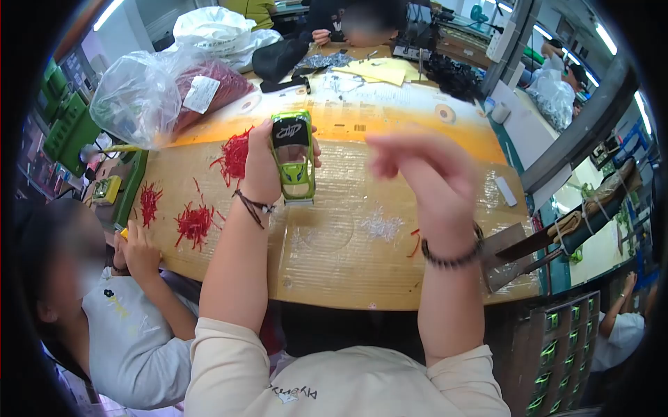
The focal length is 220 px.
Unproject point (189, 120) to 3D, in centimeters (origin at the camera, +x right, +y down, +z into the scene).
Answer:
(-40.5, -25.4, 41.8)

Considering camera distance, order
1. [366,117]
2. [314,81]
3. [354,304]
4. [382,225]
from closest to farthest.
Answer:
[354,304] < [382,225] < [366,117] < [314,81]

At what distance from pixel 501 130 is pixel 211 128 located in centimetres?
81.9

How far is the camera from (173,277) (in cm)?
52.4

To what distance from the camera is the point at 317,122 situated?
1.456 feet

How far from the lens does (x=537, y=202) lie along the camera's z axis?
0.359 metres

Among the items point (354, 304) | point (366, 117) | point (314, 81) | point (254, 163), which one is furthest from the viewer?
point (314, 81)

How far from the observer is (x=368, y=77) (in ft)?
1.687

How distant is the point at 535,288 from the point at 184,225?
0.745 meters

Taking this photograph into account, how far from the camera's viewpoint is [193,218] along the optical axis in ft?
1.143

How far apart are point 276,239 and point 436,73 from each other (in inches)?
26.31

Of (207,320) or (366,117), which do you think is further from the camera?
(366,117)

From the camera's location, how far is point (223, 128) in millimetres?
452

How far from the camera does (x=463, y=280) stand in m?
0.199

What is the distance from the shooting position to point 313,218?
35.8 centimetres

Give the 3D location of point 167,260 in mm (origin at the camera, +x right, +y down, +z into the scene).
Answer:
(-361, 91, 327)

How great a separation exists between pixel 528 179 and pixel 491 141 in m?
0.146

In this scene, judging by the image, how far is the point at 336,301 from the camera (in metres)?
0.308

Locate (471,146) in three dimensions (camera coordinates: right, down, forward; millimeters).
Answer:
(316, -171, 436)

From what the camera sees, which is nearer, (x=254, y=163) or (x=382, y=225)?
(x=254, y=163)

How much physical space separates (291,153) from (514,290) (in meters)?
0.469

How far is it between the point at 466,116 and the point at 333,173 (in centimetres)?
41.9

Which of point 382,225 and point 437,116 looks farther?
point 437,116
